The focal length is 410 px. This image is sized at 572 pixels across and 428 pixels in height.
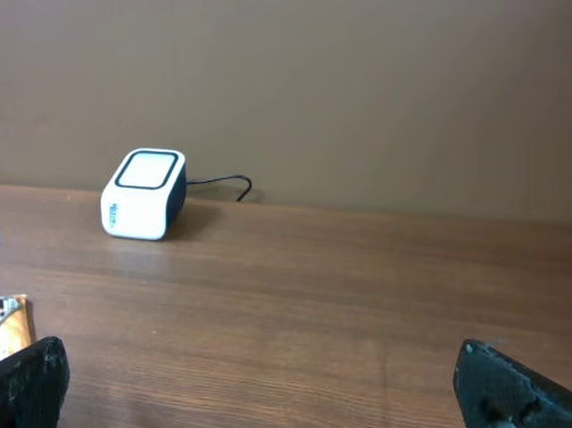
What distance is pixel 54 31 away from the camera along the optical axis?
562mm

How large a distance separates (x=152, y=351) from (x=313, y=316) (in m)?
0.153

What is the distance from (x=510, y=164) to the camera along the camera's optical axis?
58.7cm

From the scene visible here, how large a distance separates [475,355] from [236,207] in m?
0.547

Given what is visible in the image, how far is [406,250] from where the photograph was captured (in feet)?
1.726

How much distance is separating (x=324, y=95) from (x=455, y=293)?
12.11 inches

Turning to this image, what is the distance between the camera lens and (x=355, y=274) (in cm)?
46.9

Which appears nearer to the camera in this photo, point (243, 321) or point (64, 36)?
point (243, 321)

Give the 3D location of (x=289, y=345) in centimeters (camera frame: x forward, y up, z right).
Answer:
(36.1, -11.7, 0.3)

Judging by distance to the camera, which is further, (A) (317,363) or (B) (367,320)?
(B) (367,320)

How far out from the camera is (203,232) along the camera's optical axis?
54.5cm

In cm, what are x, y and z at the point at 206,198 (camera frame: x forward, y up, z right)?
(65.5, 2.6, -13.1)

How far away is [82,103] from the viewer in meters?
0.605

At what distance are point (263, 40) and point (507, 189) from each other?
40.9cm

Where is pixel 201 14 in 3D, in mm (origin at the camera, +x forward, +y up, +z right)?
(536, 270, -115)

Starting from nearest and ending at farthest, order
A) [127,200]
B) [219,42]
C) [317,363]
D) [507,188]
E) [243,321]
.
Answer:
[317,363] → [243,321] → [127,200] → [219,42] → [507,188]

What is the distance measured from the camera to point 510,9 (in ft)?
1.652

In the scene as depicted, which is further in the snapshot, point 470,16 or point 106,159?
point 106,159

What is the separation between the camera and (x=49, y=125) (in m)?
0.626

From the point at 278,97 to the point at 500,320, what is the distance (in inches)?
15.23

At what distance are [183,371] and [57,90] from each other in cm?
50.0

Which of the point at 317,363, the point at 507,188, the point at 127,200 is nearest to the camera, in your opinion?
the point at 317,363

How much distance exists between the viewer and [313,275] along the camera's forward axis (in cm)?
46.2
